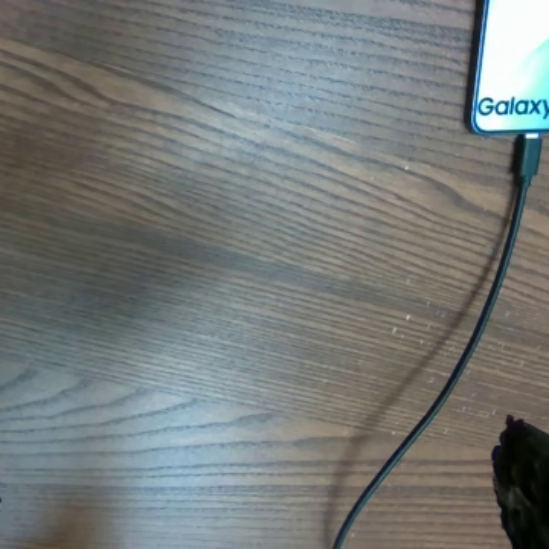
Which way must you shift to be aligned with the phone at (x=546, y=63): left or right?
Right.
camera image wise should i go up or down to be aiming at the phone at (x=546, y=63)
Up.
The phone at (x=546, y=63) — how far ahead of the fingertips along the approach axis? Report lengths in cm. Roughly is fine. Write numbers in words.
Twenty centimetres.
